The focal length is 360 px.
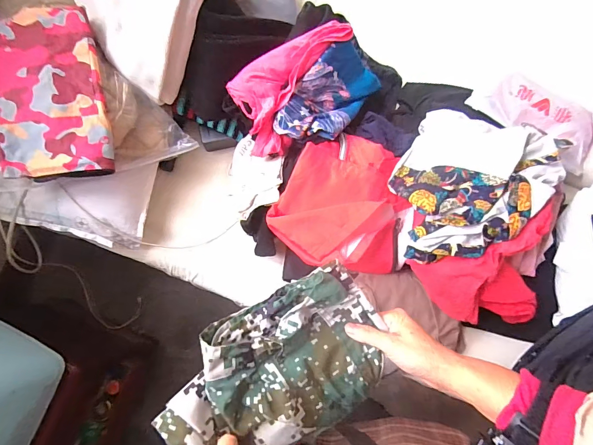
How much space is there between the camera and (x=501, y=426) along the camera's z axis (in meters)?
0.341

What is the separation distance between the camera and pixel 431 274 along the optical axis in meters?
0.653

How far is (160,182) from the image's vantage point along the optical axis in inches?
33.34

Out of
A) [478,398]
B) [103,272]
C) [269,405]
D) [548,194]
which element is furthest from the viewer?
[103,272]

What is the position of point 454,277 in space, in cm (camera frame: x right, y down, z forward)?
(28.2, 9.8, 63.4)

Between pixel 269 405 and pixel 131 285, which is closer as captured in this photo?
pixel 269 405

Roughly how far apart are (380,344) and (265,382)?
13.9 cm

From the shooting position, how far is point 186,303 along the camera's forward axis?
1222mm

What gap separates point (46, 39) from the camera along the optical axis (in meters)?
0.650

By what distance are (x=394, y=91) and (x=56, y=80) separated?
27.11 inches

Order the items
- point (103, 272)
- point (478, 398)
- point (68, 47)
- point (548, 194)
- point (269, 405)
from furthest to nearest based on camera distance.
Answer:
point (103, 272)
point (68, 47)
point (548, 194)
point (269, 405)
point (478, 398)

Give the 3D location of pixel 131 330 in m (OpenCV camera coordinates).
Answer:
(-0.559, 0.364, 1.205)

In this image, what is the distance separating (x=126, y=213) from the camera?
741mm

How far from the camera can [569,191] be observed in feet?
2.565

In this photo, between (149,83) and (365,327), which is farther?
(149,83)

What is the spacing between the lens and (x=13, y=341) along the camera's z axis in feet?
2.231

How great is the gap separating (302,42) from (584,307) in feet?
2.458

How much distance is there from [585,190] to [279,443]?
768 millimetres

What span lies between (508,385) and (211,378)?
0.982 ft

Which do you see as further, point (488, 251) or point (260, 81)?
point (260, 81)

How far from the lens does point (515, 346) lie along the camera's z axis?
2.428 ft

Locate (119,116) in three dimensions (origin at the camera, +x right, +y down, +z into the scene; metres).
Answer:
(-0.344, -0.205, 0.691)

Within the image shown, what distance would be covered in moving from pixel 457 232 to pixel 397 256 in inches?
5.04
